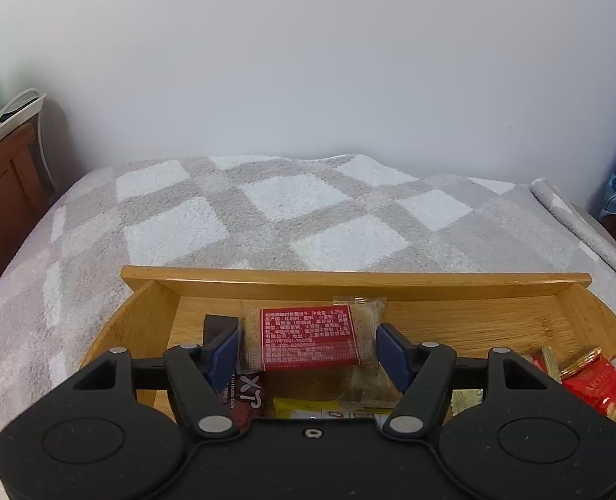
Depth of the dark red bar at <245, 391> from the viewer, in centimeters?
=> 14.8 centimeters
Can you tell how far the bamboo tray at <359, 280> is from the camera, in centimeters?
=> 20.2 centimeters
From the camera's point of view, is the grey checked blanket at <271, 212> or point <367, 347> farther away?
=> the grey checked blanket at <271, 212>
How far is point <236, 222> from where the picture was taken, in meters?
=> 0.284 meters
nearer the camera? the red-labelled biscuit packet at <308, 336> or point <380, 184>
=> the red-labelled biscuit packet at <308, 336>
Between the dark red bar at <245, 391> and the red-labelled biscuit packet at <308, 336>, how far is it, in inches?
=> 1.7 inches
